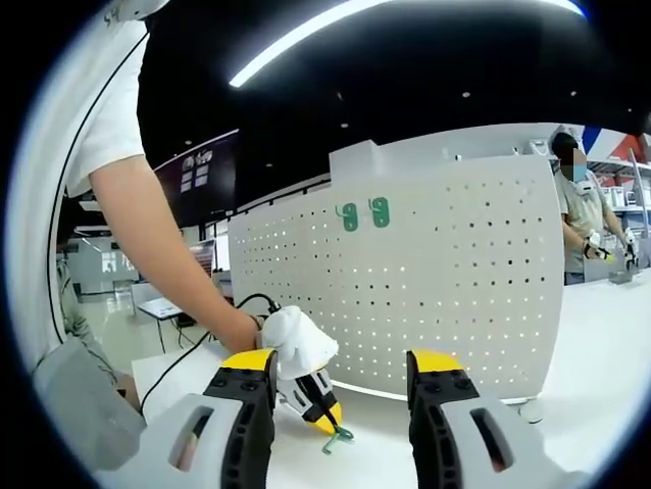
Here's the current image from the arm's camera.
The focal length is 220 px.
Based on this photo, what's the distance between the pegboard at pixel 428,296 and pixel 481,206?
Options: 302 mm | 144 mm | 68 mm

144 mm

Based on this photo, what's the distance between pixel 490,334 and pixel 413,287?
Options: 201 mm | 93 mm | 136 mm | 63 mm

136 mm

Based on this photo, what's the distance between pixel 305,186 and pixel 440,159?
Options: 372 mm | 1297 mm | 2421 mm | 695 mm

2421 mm

Based on this photo, what's the distance between pixel 282,87 and pixel 217,210?
Options: 508 mm | 1023 mm | 2061 mm

2061 mm

Relative to the camera, is the pegboard at pixel 428,296 nearer than pixel 282,87?
Options: No | Yes

Yes

